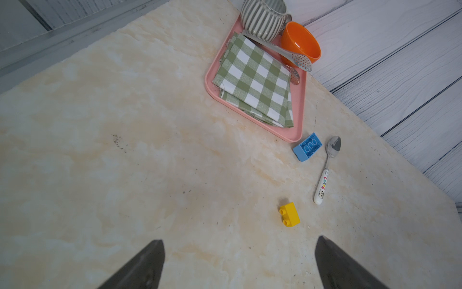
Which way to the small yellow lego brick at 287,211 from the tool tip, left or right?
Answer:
The answer is right.
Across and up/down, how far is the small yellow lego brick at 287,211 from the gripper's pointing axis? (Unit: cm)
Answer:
Go 8.3 centimetres right and 10.8 centimetres down.
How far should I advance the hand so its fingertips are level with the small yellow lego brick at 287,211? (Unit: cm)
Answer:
13.1 centimetres forward.
